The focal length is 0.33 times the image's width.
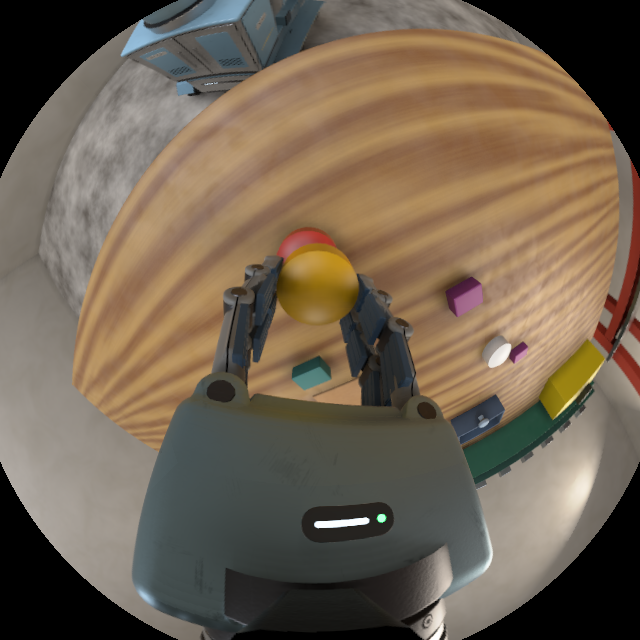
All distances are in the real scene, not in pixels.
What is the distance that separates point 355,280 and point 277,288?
0.052 meters

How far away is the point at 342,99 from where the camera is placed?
11.0 cm

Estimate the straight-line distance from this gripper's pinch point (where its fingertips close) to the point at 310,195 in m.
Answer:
0.100

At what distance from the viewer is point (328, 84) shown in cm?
10.0

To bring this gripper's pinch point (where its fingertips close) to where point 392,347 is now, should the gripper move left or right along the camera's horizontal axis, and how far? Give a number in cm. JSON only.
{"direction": "right", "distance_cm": 3.8}

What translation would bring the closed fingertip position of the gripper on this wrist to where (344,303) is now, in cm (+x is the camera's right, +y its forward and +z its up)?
(2.1, -0.8, 0.0)

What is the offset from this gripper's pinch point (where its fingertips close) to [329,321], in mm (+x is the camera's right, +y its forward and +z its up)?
(11, 4, -12)

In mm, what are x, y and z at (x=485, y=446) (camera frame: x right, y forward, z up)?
(661, 549, -505)

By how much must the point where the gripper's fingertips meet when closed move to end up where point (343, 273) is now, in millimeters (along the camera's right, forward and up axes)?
(19, -19, 18)

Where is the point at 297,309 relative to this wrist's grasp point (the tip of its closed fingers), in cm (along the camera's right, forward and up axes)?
(-1.1, -0.8, -0.4)

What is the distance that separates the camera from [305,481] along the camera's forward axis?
3.4 centimetres

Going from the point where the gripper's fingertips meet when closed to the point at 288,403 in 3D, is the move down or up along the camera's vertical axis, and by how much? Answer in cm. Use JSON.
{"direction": "down", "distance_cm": 3.4}

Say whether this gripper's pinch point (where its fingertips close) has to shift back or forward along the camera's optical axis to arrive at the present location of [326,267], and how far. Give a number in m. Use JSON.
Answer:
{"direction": "back", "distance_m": 0.022}

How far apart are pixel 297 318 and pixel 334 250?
0.054 metres

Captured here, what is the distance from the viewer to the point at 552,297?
229 millimetres

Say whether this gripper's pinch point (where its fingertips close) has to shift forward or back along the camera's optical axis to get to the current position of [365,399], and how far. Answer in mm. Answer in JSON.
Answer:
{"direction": "back", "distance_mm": 42}

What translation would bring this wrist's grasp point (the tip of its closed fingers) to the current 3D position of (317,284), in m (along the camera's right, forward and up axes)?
(0.003, -0.017, 0.011)

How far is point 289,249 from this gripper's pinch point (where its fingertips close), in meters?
0.055

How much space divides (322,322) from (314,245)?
0.179 ft

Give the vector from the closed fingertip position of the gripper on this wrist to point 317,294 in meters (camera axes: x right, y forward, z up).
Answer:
(0.003, -0.013, 0.006)
